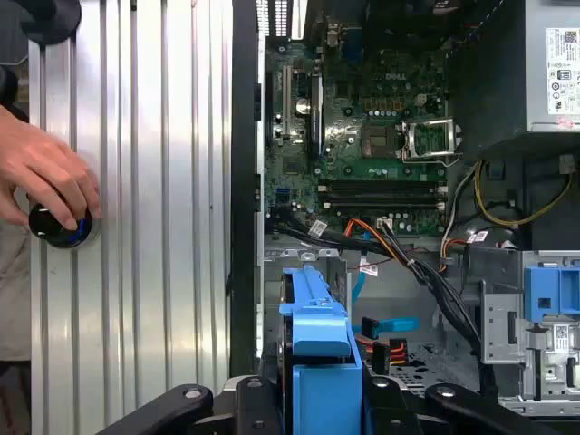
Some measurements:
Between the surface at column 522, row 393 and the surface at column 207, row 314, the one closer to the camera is the surface at column 522, row 393.
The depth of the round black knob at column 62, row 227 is 414mm.
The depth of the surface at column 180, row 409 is 98mm.
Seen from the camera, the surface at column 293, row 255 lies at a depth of 309mm.
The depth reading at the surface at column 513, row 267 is 322mm.
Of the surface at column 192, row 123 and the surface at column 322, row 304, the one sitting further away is the surface at column 192, row 123.
